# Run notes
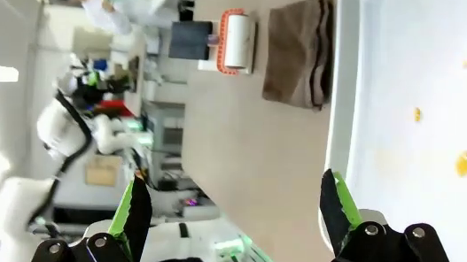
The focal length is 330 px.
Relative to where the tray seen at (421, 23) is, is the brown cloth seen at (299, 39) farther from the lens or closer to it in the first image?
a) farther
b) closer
a)
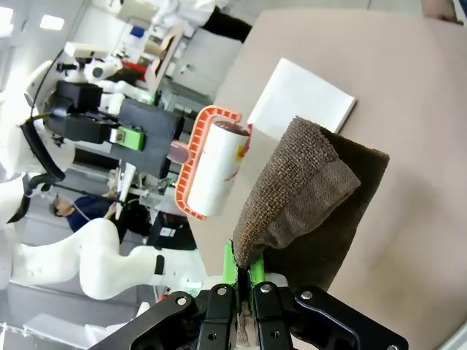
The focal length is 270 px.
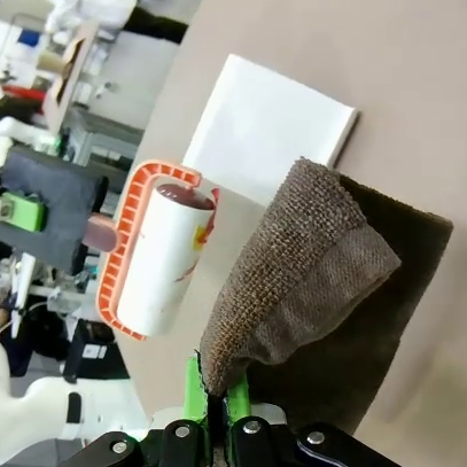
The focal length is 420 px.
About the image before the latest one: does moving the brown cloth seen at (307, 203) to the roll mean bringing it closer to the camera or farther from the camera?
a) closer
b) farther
b)
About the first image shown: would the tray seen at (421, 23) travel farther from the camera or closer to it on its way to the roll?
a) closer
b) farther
b)
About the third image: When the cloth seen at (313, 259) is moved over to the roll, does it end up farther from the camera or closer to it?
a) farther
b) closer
a)
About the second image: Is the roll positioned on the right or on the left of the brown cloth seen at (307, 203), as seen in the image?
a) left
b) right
a)
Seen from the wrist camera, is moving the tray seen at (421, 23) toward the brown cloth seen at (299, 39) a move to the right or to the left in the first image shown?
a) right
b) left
b)
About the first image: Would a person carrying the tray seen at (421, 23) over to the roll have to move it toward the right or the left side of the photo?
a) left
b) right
a)
